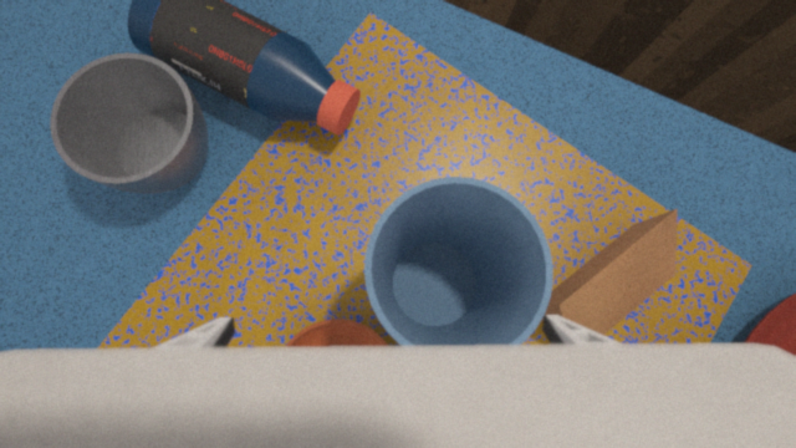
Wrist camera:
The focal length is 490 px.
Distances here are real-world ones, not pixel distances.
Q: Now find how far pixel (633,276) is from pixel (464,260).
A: 0.10 metres.
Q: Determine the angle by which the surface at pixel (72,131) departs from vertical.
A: 4°.
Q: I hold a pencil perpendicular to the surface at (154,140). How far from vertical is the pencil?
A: 0°.
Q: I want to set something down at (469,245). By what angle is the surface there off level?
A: 82°.
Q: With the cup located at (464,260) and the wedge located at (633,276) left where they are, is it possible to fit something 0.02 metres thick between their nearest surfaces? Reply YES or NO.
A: YES.
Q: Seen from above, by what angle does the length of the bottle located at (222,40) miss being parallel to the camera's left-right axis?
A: 28°.
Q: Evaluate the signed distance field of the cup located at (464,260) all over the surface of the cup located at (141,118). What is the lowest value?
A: 0.12 metres.
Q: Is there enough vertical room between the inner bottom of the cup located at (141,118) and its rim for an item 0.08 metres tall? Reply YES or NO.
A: NO.
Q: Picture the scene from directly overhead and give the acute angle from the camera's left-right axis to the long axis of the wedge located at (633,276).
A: 37°.
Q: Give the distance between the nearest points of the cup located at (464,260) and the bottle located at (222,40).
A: 0.07 metres.
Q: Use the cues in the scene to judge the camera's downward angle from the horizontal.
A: 79°.
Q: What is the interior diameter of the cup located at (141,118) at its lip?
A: 0.07 metres.
